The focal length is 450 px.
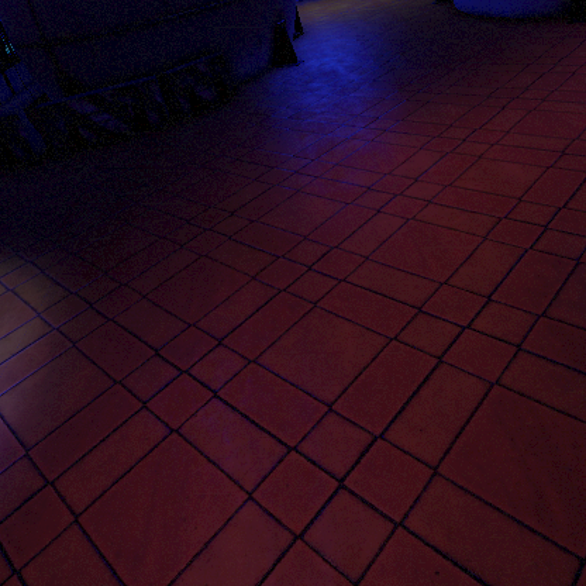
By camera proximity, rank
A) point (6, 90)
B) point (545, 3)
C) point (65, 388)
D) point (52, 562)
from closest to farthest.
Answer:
point (52, 562) < point (65, 388) < point (545, 3) < point (6, 90)

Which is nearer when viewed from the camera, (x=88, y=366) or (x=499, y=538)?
(x=499, y=538)

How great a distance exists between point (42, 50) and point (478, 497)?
40.3ft

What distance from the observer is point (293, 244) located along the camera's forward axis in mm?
5350

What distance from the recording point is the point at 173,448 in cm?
339

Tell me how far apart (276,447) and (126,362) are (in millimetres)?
1825

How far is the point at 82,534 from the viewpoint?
297 cm

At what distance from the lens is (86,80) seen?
10.6m

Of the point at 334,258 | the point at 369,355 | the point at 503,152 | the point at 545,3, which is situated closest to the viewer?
the point at 369,355

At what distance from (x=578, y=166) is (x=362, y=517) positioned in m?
5.10

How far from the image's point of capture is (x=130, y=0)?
31.2 ft

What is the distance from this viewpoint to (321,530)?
2.74 metres

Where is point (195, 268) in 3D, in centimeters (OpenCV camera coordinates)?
(-115, -27, 530)

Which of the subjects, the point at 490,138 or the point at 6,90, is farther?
the point at 6,90

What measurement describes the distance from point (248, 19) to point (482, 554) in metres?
11.5

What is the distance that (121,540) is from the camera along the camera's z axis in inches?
114

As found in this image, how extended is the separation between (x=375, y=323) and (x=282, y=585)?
2.26 metres

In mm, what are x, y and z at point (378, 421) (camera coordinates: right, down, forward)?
(627, 959, 3286)

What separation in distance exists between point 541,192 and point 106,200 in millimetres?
6197

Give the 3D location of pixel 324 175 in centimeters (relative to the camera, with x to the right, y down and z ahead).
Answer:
(46, -168, 664)

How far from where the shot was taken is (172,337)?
4.41m

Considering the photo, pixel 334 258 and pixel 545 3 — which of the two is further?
pixel 545 3

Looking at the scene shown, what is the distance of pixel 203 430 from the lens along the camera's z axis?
11.4 ft
